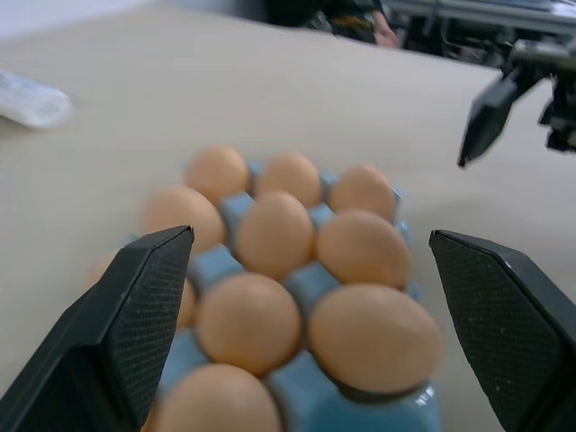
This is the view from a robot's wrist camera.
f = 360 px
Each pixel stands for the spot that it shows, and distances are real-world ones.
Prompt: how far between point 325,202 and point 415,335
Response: Straight line: 11.0 cm.

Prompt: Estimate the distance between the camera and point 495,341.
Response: Roughly 7.2 cm from the viewpoint.

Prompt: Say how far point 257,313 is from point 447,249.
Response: About 6.7 cm, straight-line.

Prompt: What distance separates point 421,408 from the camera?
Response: The camera is 11.2 cm from point 421,408.

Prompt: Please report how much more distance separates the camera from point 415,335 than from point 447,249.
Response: Depth difference is 2.1 cm.

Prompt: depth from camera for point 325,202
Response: Close to 21.4 cm.

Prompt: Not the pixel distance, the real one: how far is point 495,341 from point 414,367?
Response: I'd say 4.7 cm.

